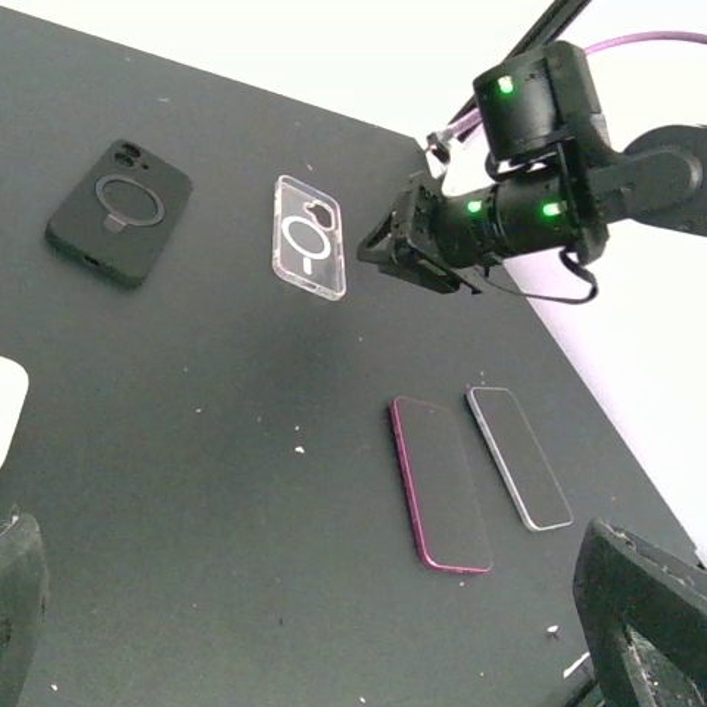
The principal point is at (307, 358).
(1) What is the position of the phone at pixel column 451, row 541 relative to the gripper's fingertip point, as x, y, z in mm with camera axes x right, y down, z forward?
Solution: (110, 108, 350)
